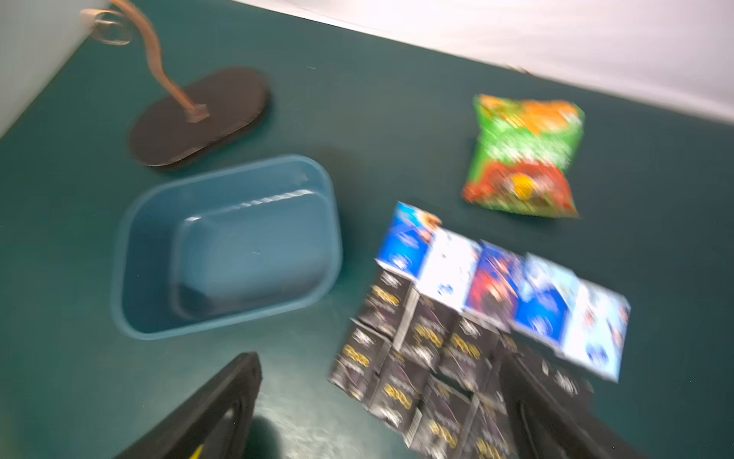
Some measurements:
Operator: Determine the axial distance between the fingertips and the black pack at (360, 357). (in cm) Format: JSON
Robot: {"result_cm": 13.0}
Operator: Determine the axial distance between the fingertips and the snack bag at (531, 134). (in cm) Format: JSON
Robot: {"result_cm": 27.0}
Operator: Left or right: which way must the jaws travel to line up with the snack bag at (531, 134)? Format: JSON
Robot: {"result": "right"}
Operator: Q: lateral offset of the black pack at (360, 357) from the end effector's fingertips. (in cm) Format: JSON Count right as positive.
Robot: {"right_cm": -1.2}
